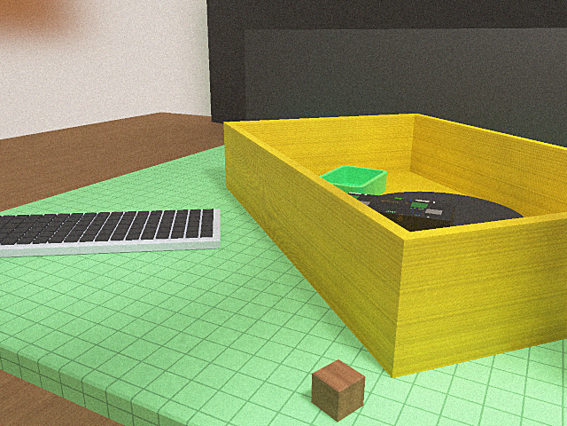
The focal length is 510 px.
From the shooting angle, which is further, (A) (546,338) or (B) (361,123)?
(B) (361,123)

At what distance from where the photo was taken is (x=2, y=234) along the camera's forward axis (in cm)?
66.0

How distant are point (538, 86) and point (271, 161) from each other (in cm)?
71.5

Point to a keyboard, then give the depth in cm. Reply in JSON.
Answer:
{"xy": [109, 232], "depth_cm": 66.9}

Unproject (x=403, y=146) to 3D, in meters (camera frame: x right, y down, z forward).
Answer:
(0.244, -0.134, 1.031)

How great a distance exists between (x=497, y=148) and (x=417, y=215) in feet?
1.079

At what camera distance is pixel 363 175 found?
0.934 meters

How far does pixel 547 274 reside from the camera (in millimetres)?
432

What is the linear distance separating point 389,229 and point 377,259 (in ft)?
0.108

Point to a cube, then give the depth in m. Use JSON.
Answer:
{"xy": [337, 390], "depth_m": 0.354}

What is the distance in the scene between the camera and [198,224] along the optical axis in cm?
69.9

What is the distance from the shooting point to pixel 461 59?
44.22 inches

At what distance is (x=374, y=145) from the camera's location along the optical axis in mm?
1008

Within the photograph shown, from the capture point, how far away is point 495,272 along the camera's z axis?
41.1cm

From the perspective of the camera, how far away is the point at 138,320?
492 mm

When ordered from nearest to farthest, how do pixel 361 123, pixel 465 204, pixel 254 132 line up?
pixel 465 204 < pixel 254 132 < pixel 361 123

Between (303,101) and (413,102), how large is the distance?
288mm

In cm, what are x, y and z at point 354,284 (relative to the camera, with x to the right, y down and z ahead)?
(6.4, 6.4, 45.8)

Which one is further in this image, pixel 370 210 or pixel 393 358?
pixel 370 210
